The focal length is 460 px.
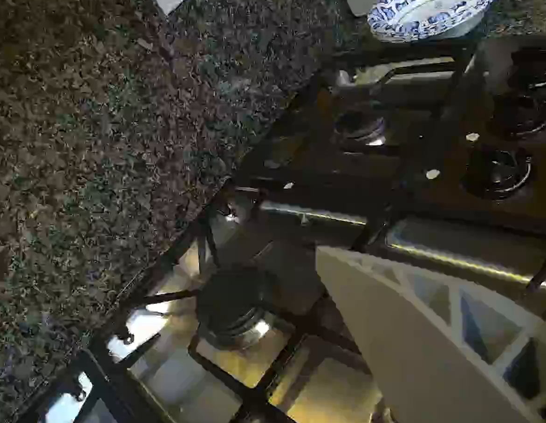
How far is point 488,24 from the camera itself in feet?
2.032

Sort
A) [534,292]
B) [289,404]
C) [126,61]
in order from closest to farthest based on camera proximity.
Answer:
[534,292] → [289,404] → [126,61]

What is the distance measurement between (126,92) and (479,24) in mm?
493

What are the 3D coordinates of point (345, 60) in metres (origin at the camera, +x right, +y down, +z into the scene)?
(0.122, -0.233, 0.722)

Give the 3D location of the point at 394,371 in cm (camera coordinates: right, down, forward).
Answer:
(2.4, 3.1, 9.4)

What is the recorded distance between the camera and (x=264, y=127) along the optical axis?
749 mm

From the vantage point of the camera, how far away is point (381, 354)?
97 mm

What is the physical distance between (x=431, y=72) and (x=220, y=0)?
317 millimetres

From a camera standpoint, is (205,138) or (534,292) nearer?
(534,292)

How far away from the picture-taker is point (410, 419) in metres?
0.091

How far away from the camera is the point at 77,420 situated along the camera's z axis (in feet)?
1.488

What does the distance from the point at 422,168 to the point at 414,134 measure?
60mm

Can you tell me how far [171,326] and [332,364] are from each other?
0.184 metres

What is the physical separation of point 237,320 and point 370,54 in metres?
0.444

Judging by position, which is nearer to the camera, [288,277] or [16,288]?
[288,277]

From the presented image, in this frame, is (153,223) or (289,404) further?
(153,223)

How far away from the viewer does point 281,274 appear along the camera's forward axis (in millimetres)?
483

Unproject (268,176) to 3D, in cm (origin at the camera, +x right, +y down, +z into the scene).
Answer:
(-0.3, -4.2, 59.6)

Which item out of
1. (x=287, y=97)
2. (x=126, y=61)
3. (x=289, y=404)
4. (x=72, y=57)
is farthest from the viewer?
(x=287, y=97)

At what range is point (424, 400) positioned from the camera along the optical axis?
0.287ft

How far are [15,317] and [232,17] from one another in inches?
20.82

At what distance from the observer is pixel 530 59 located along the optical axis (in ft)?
1.602

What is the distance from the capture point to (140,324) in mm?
524
